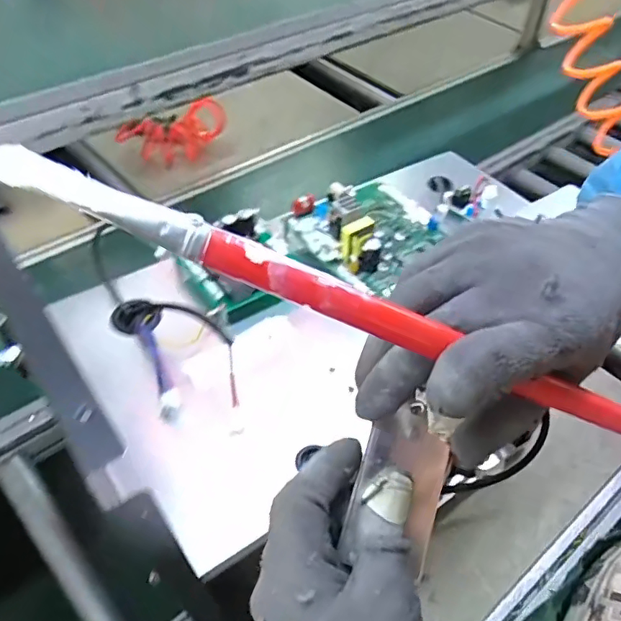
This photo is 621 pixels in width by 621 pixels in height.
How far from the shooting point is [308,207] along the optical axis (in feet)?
1.81

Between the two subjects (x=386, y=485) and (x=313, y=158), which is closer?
(x=386, y=485)

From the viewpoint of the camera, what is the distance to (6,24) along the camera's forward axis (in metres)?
0.87

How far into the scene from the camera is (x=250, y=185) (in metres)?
1.26

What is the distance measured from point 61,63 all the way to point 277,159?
17.68 inches

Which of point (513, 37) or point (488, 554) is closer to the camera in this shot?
point (488, 554)

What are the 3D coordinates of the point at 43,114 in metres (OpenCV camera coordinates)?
(-0.280, -0.202, 0.622)

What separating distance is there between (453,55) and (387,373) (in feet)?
5.05

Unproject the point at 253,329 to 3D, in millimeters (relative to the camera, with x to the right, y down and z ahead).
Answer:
(-48, 20, 478)

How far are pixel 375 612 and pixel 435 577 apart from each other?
49.6 centimetres

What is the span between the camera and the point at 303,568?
206mm

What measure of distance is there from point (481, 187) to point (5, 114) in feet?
1.61

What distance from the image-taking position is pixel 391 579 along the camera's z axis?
20.5 centimetres

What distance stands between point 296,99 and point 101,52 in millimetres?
585

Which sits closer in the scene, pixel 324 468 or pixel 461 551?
pixel 324 468

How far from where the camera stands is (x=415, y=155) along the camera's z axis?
4.767 ft

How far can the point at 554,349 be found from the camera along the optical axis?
0.628ft

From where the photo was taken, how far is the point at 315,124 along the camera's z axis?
145.4cm

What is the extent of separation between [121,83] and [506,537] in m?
0.74

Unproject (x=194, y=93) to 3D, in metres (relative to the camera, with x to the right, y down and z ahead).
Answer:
(-0.137, -0.258, 0.704)

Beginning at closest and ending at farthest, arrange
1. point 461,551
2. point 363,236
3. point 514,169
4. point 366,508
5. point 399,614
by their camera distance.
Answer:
1. point 399,614
2. point 366,508
3. point 363,236
4. point 461,551
5. point 514,169

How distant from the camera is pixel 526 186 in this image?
4.060 ft

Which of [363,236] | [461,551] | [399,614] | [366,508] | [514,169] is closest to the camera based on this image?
[399,614]
